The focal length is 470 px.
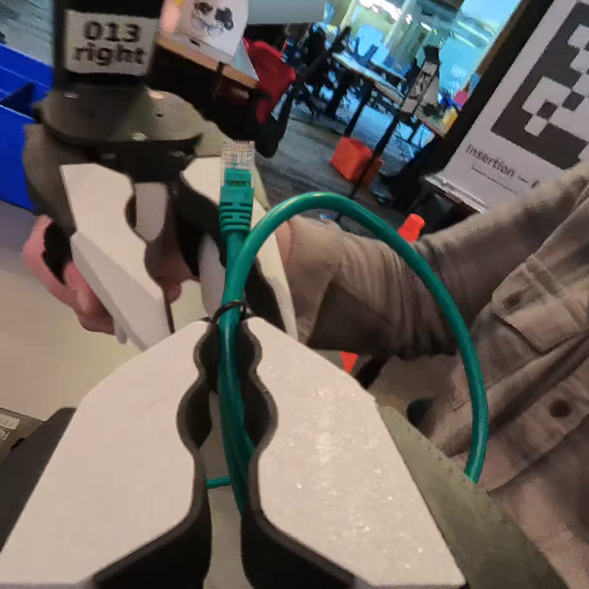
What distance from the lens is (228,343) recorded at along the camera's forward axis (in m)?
0.133

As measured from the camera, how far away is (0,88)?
0.622 metres

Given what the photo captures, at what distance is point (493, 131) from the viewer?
728 mm

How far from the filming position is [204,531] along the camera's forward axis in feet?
0.217

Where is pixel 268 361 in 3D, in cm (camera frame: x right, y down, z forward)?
(-0.7, 1.6, 10.6)

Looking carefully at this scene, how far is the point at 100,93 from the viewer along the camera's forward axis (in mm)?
226

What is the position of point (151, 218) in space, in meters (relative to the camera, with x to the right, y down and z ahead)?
(-0.070, -0.035, 0.227)

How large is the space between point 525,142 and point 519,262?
1.153ft

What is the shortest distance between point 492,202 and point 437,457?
0.718 meters

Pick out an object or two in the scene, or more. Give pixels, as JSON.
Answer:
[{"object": "green ethernet cord", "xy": [235, 275]}, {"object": "clear plug", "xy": [238, 159]}]

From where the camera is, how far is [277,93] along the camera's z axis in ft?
8.241

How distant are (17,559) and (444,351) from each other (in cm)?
45.6

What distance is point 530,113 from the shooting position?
2.308 ft

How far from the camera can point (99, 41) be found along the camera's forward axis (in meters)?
0.213

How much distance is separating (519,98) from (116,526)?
76.6 cm
